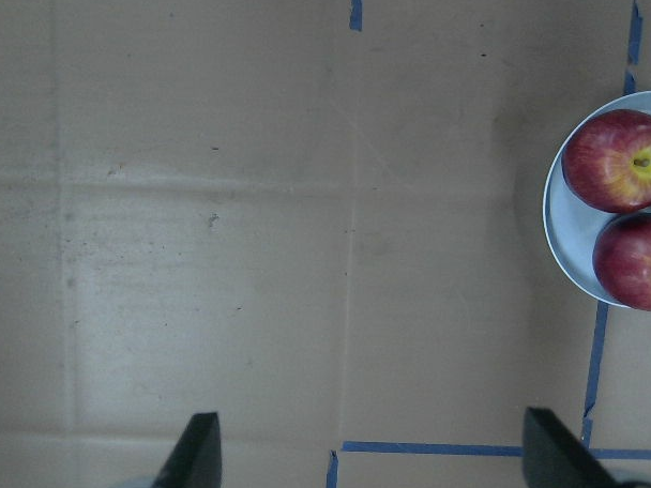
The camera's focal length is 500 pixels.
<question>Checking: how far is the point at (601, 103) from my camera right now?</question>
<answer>~419 millimetres</answer>
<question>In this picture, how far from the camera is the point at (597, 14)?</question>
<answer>~409 millimetres</answer>
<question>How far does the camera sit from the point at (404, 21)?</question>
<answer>~409 millimetres</answer>
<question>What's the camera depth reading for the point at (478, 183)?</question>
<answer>~429 millimetres</answer>
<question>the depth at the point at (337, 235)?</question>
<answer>~435 millimetres</answer>
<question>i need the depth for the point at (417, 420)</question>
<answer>~461 millimetres</answer>
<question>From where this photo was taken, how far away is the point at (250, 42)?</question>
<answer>~411 millimetres</answer>
